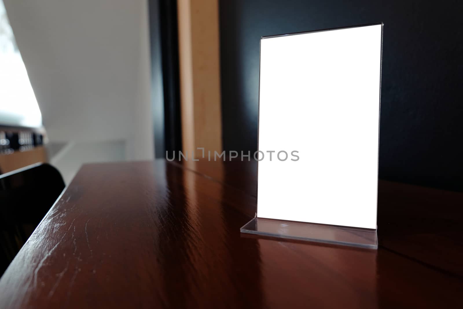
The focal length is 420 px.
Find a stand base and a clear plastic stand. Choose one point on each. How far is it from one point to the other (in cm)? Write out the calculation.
Stand base: at (312, 232), depth ≈ 31.4 cm
Clear plastic stand: at (320, 135), depth ≈ 32.0 cm
Offset in the image plane ≈ 7.3 cm
Depth offset = 32.0 - 31.4 = 0.6 cm
Distance = √(offset in the image plane² + depth offset²) = √(7.3² + 0.6²) = 7.3 cm
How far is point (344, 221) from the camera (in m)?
0.320
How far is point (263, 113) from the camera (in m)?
0.337
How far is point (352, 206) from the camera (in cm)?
31.6
